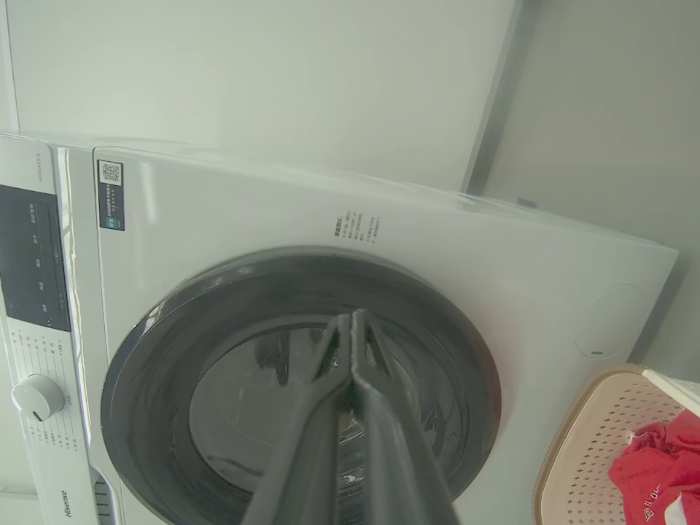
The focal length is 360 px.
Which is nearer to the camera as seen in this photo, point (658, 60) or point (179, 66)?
point (658, 60)

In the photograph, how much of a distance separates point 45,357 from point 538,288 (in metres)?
0.618

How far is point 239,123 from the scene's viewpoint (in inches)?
35.21

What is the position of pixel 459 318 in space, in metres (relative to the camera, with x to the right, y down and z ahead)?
(0.116, 0.060, 0.383)

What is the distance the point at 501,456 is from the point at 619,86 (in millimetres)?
656

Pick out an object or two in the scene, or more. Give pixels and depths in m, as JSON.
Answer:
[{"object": "basket", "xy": [582, 445], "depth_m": 0.450}]

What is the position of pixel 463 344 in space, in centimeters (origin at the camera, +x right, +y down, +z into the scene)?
(12.7, 9.2, 40.0)

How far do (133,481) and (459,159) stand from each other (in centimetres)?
97.1

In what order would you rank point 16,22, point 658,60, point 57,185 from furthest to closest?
point 16,22, point 658,60, point 57,185

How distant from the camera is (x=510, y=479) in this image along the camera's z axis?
0.557 meters

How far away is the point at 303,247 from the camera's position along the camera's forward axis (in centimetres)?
37.2

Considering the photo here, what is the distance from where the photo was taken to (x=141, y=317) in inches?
15.31

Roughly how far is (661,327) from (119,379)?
692mm

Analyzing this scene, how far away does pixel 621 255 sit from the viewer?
0.444 meters

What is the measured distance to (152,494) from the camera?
40.3 cm

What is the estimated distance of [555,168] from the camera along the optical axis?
764 mm

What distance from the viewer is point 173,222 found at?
36.2cm

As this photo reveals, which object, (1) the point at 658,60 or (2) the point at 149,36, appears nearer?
(1) the point at 658,60
